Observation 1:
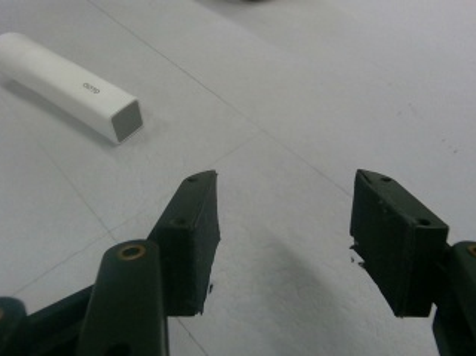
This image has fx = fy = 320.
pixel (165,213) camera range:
78 mm
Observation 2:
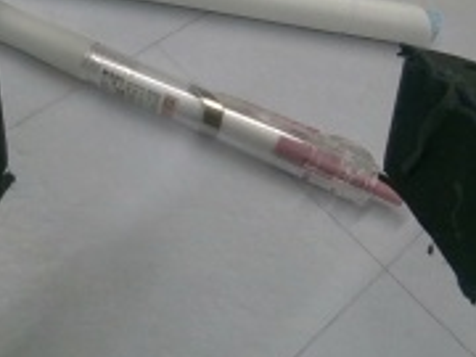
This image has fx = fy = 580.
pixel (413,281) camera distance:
155 mm
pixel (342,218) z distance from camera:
160 mm
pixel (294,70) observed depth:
180 mm
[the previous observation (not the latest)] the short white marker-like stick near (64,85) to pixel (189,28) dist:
111 mm
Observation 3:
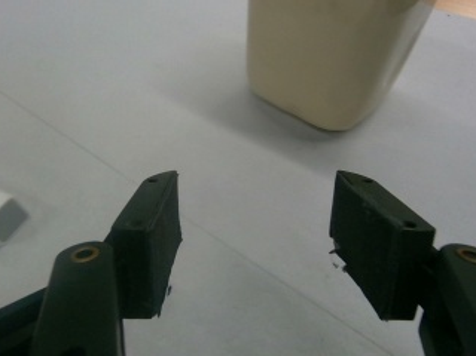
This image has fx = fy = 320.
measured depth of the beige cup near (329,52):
157 mm
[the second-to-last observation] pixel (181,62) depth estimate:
174 mm
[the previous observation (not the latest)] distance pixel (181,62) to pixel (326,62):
46 mm
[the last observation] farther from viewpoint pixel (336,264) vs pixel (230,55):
Pixel (230,55)
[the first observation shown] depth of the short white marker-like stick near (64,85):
163 mm
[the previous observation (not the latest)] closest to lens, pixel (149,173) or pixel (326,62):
Pixel (149,173)
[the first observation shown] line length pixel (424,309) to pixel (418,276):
8 mm
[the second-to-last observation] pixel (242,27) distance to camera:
185 mm
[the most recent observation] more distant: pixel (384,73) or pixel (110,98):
Pixel (110,98)
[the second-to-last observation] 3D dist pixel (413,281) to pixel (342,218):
23 mm
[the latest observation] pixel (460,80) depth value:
235 mm
